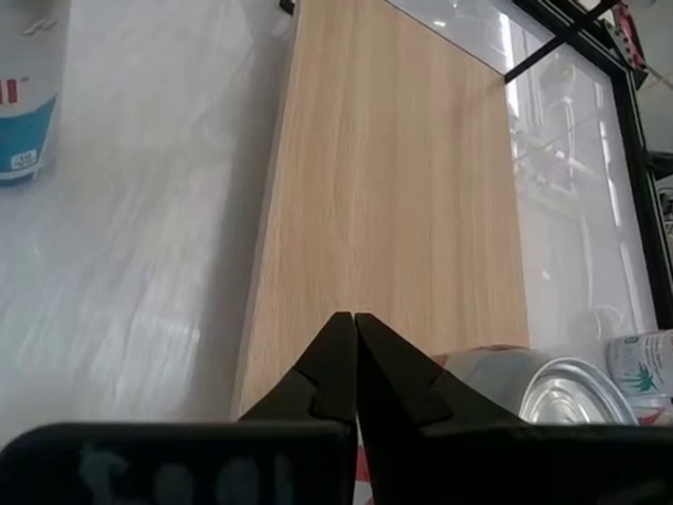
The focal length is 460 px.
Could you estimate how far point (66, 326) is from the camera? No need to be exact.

approx. 202 millimeters

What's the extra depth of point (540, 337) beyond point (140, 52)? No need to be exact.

approx. 126 millimeters

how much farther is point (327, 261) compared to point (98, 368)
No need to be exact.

approx. 44 millimeters

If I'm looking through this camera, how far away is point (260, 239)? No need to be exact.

approx. 236 millimeters

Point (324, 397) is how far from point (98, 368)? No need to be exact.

approx. 180 millimeters

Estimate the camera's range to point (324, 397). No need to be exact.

approx. 65 millimeters

